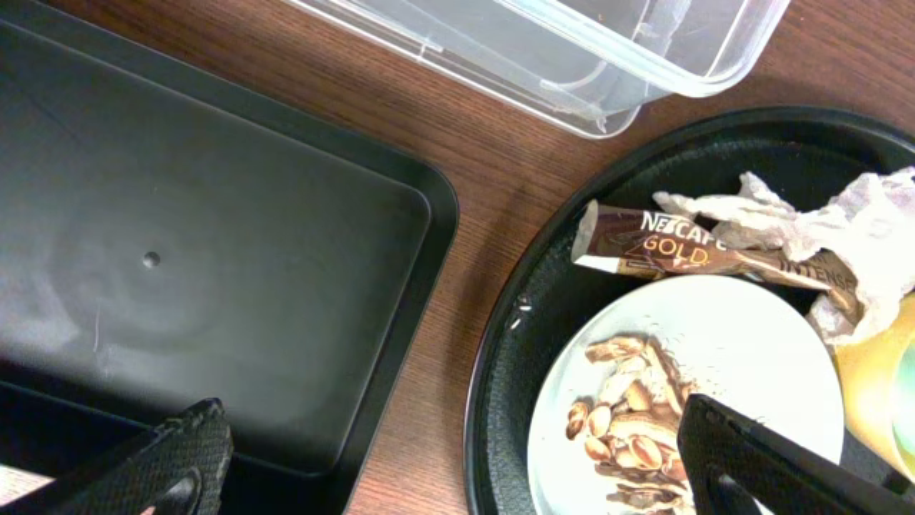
- Along the approach direction, how far is the flat black tray located at (215, 258) past the fingertips?
[1] 28.2 centimeters
[2] 55.6 centimeters
[3] 7.2 centimeters
[4] 14.3 centimeters
- [4] 14.3 centimeters
- To center the gripper on the flat black tray located at (215, 258), go left or right?
[1] right
[2] left
- [2] left
